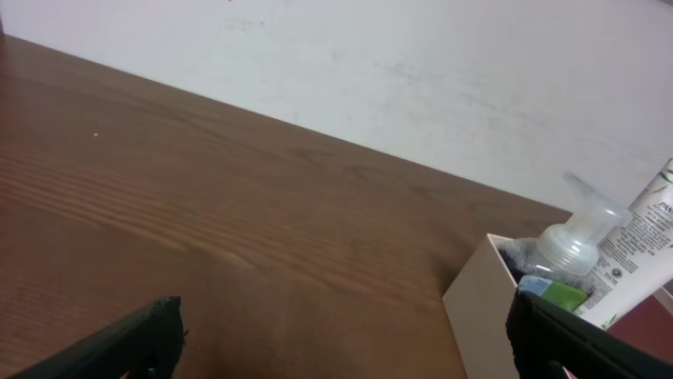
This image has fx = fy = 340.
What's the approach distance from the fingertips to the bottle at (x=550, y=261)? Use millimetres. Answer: 146 mm
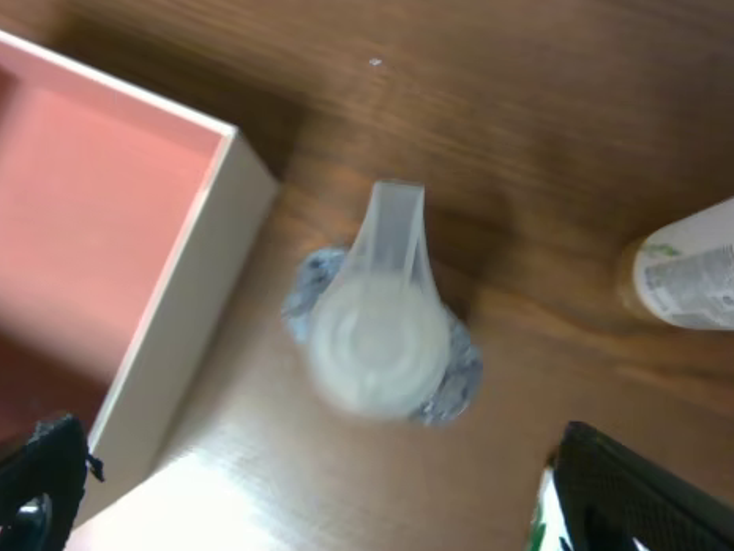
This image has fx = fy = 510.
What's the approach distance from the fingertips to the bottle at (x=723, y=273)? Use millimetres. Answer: 96 mm
